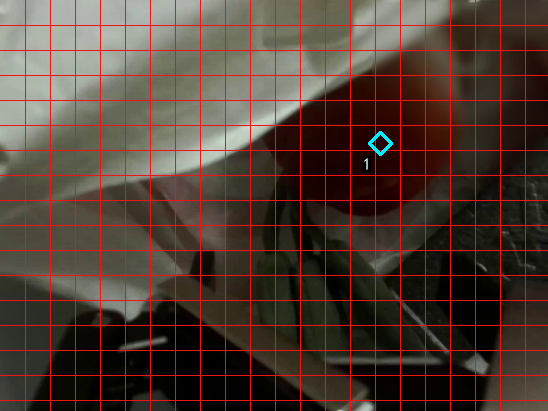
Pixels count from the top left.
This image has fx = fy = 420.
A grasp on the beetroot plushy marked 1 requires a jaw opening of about 0.065m.
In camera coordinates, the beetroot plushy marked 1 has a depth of 0.141m.
